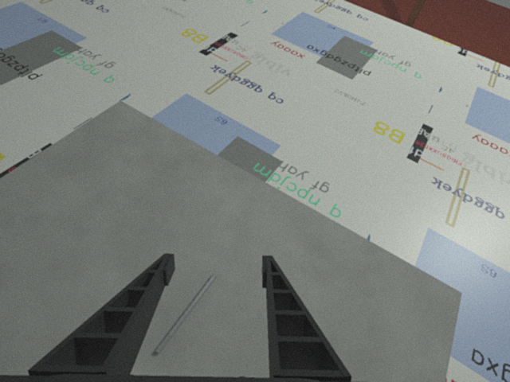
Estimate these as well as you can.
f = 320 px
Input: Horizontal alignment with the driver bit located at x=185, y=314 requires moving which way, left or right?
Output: left
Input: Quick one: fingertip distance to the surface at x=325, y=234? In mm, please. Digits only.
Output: 187
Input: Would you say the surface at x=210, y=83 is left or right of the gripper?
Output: left
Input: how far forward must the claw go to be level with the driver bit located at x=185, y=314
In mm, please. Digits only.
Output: 63
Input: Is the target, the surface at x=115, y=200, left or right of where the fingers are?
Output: left
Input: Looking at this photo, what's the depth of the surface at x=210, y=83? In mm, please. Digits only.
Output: 468
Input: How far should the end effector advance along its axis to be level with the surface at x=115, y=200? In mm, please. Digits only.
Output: 153
